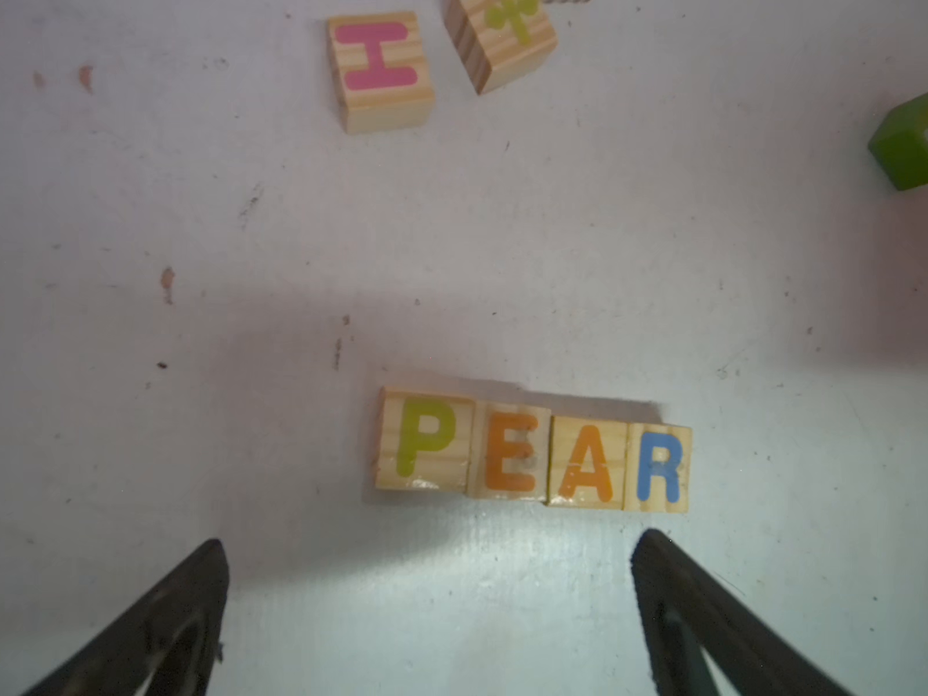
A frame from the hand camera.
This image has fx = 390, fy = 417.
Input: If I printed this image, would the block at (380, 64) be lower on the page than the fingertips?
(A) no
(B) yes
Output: A
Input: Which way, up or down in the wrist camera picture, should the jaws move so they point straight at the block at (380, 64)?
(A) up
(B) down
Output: A
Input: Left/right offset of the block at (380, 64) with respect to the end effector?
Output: left: 1.1 cm
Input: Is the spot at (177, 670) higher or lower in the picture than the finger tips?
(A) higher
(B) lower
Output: B
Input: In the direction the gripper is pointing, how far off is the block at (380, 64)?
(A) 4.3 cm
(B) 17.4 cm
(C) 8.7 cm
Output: C
